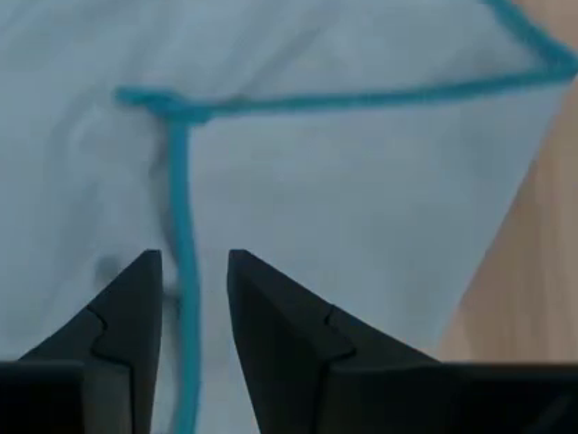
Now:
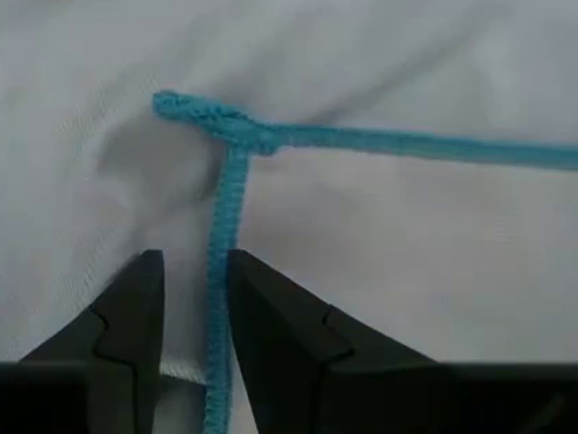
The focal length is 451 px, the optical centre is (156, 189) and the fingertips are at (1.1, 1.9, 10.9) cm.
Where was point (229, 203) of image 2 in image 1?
[179, 170]
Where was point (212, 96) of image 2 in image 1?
[154, 86]
